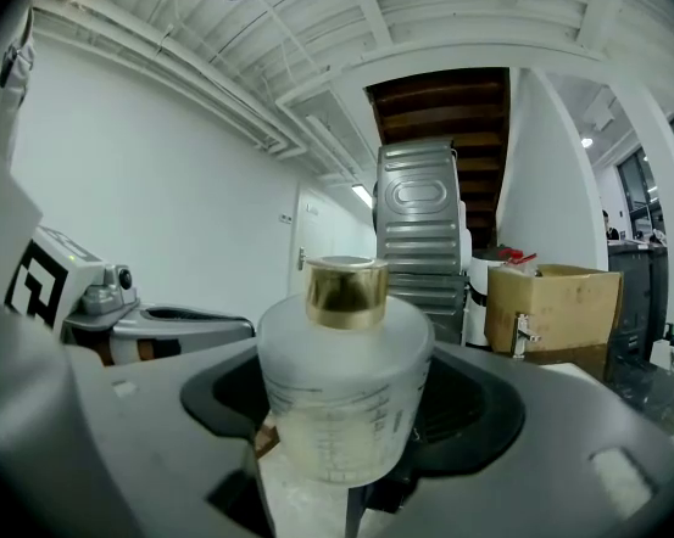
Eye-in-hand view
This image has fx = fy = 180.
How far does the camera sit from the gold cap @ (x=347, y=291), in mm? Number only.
72

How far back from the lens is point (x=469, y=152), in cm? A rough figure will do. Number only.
134

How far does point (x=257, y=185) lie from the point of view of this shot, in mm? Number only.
1851

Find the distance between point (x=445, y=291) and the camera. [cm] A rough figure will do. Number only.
86

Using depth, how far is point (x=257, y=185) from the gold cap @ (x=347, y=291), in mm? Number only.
2196

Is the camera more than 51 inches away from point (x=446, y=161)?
no

